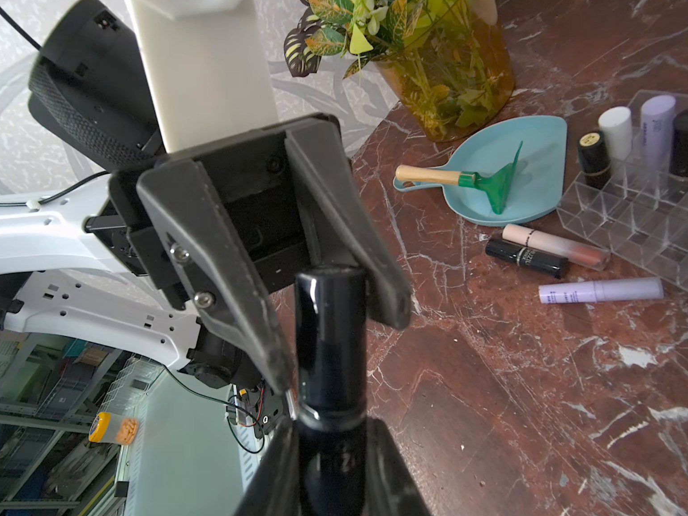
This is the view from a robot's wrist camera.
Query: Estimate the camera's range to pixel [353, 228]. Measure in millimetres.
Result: 92 mm
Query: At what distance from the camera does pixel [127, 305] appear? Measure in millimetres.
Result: 374 mm
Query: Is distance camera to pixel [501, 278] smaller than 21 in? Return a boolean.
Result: true
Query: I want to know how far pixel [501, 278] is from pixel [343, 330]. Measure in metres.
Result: 0.320 m
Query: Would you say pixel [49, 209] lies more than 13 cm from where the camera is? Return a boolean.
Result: true
